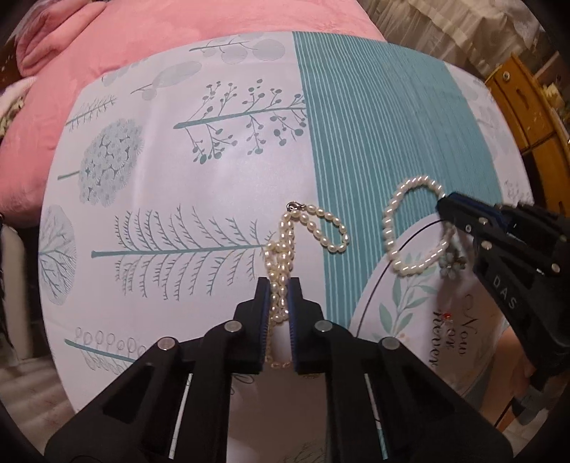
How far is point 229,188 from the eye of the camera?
142mm

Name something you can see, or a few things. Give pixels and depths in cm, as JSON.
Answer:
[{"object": "round white leaf-printed box", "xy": [409, 310], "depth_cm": 12.9}, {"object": "white-and-teal botanical print tablecloth", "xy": [177, 160], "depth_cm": 14.6}]

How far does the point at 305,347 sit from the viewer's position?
7.0 cm

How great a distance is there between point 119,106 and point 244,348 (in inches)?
9.68

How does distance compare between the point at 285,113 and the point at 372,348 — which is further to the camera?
the point at 285,113

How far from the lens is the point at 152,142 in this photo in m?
0.15

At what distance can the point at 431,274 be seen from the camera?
0.13m

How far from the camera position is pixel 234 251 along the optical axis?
135 mm

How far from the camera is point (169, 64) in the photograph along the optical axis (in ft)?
0.55

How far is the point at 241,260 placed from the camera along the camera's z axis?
0.13 meters

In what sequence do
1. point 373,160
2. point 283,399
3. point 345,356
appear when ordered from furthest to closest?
point 373,160, point 283,399, point 345,356

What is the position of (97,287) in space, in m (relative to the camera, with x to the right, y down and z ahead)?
(-0.147, 0.050, 0.126)

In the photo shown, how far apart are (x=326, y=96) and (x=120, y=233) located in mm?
199

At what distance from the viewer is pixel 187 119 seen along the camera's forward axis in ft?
0.50

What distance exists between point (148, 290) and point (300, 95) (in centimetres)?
19.0

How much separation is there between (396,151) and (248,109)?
0.12 m

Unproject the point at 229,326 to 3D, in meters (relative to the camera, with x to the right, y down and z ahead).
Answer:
(-0.020, 0.039, 0.077)

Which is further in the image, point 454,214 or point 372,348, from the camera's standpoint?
point 454,214
